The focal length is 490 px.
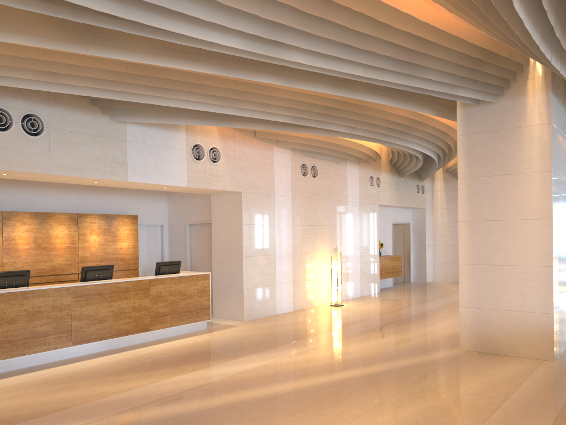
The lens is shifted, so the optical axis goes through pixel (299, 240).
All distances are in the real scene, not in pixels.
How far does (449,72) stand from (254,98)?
2721 mm

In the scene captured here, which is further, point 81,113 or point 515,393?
point 81,113

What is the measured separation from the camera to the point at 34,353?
260 inches

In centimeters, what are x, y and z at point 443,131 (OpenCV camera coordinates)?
(310, -235, 1061)

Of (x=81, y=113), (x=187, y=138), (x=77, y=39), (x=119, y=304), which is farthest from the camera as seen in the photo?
(x=187, y=138)

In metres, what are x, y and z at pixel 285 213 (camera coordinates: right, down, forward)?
(-0.32, -0.60, 10.92)

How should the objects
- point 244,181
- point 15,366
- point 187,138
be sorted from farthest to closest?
point 244,181 → point 187,138 → point 15,366

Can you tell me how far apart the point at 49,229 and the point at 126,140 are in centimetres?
262

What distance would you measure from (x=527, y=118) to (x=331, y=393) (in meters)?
4.45

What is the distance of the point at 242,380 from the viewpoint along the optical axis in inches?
229

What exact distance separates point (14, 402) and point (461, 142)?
21.3 feet

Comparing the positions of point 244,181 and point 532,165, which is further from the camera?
point 244,181

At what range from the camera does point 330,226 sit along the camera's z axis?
1235 cm

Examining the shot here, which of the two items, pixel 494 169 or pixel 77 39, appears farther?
pixel 494 169

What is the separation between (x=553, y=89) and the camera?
652 centimetres

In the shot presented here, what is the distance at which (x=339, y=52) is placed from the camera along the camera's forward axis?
5.19 meters

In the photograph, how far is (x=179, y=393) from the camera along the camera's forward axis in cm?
537

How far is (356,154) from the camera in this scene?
12.7m

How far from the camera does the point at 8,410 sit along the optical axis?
489 centimetres

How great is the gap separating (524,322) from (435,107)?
336 cm

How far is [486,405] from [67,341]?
219 inches

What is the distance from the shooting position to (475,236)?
703 cm

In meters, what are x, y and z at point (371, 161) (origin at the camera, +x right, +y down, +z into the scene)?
(2.06, -2.29, 14.11)
